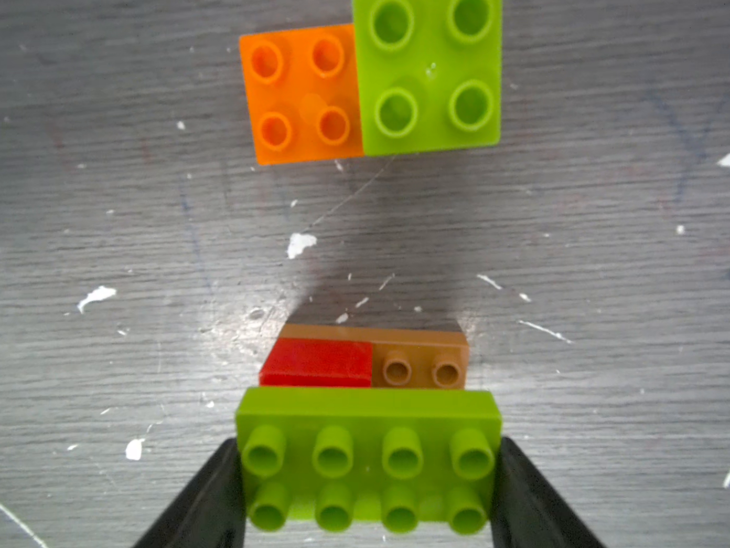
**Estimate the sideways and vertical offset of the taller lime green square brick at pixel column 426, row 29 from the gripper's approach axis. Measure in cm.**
0.9 right, then 9.4 up

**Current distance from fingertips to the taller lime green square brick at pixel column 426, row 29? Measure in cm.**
9.6

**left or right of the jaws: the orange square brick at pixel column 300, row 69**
left

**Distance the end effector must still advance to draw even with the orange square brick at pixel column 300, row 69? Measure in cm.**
3.9

